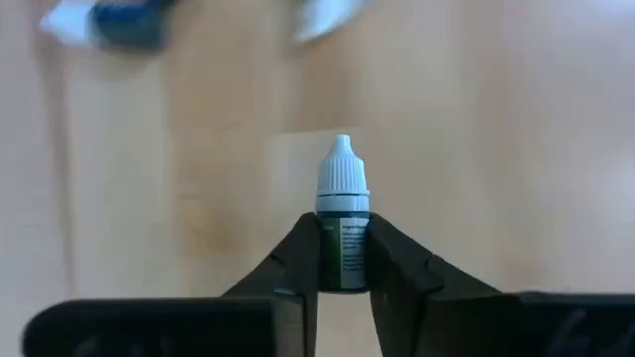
Q1. State the up/down offset of the white cap seen at x=342, y=174 from the gripper's pointing line in the gripper's frame. No need to be exact.
A1. 2 centimetres up in the wrist view.

Q2. What depth does the camera see the white cap seen at x=342, y=174 at? No need to be exact.
A2. Somewhere near 10 centimetres.

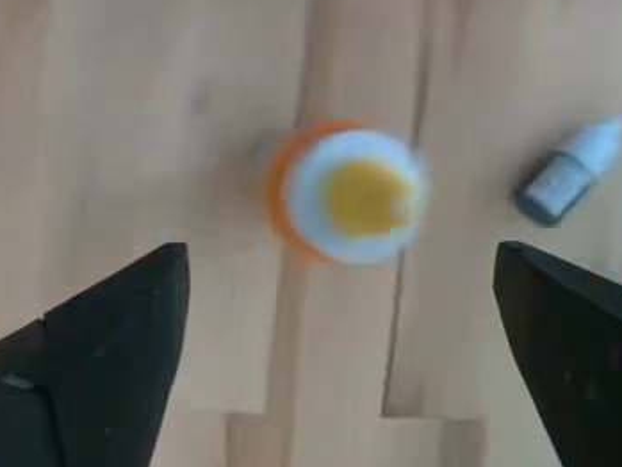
Q3. What depth does the camera see the white cap seen at x=596, y=143 at? No need to be exact.
A3. Somewhere near 21 centimetres.

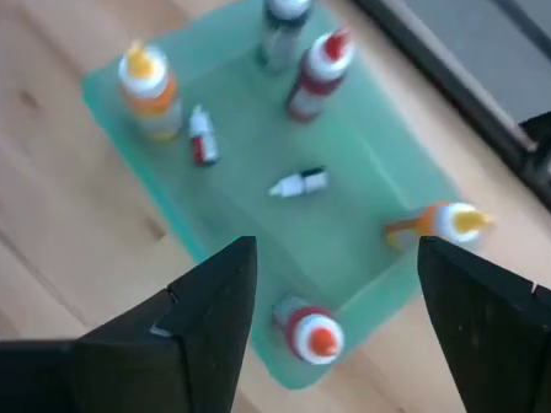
Q4. What depth does the camera see the green tray seen at x=329, y=261 at? No need to be exact.
A4. Somewhere near 34 centimetres.

